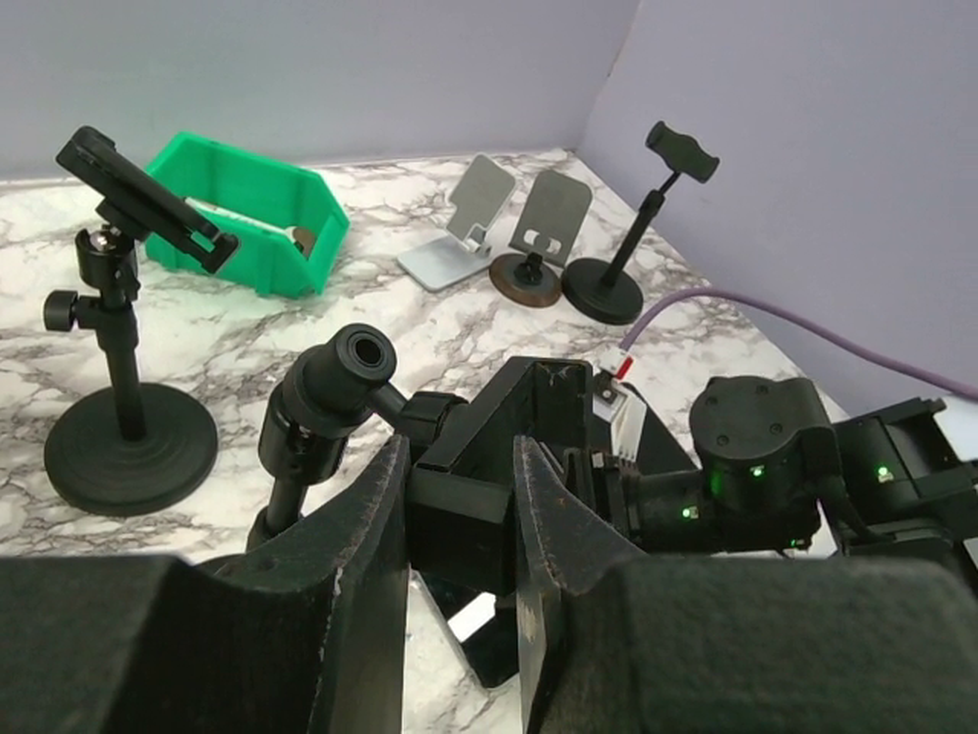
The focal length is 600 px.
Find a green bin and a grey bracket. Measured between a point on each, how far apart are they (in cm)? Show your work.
Green bin: at (280, 207), depth ≈ 63.7 cm
Grey bracket: at (558, 202), depth ≈ 67.4 cm
Offset in the image plane ≈ 30.1 cm
Depth offset = 67.4 - 63.7 = 3.7 cm
Total distance = √(offset in the image plane² + depth offset²) = √(30.1² + 3.7²) = 30.3 cm
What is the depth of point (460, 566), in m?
0.120
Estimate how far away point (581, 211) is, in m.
0.674
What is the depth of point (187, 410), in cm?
46.8
